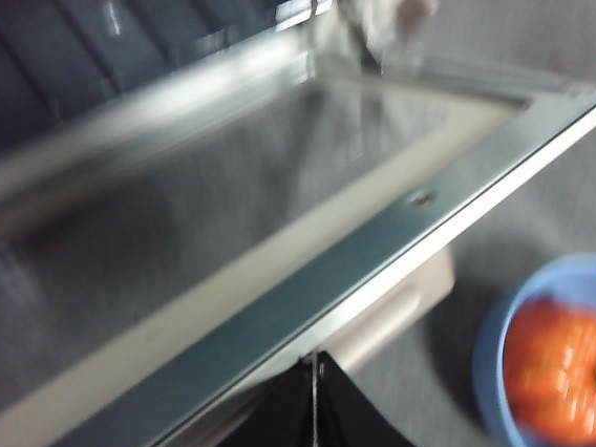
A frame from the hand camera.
The orange pumpkin lies to the gripper's right.
The remaining forward travel before the fingers are even with the orange pumpkin is 11.8 centimetres.
